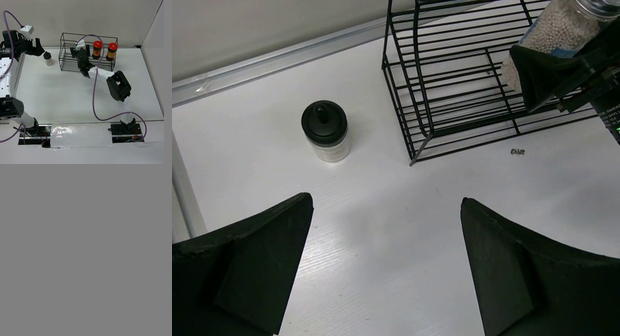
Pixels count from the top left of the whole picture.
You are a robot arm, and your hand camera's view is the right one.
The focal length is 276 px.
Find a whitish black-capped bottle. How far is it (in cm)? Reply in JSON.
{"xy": [327, 132], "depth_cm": 37.2}
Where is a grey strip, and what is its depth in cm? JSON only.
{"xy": [277, 59], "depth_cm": 51.2}
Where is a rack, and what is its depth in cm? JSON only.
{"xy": [452, 84], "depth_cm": 52.9}
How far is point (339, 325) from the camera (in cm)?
42.2
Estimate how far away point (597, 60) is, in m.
0.222
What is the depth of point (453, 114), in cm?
51.5
